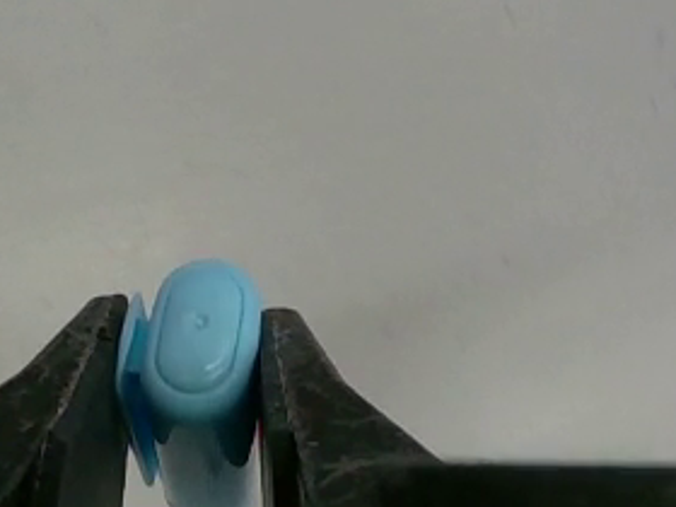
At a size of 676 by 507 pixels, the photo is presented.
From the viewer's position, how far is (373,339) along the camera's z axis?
0.421 metres

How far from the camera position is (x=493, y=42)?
48.3 cm

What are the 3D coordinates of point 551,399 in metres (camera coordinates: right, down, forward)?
(0.100, 0.069, 0.465)

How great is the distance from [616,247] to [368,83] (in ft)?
0.526

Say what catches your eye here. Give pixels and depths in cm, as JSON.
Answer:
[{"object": "light-blue marker", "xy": [201, 356], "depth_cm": 12.9}]

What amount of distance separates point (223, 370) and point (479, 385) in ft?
1.084

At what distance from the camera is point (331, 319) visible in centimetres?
41.3

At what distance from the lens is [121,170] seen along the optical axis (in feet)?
1.227

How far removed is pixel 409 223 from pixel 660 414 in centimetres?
17.0

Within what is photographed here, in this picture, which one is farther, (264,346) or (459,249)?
(459,249)

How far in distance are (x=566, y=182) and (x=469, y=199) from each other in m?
0.062

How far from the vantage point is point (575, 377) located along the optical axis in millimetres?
475

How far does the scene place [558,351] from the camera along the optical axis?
47.3cm

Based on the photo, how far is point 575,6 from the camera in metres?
0.515

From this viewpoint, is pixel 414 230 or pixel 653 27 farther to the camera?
pixel 653 27

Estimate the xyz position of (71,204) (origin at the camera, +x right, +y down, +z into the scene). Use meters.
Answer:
(-0.104, -0.019, 0.362)

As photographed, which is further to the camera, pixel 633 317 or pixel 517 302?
pixel 633 317

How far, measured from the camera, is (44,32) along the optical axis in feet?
1.201
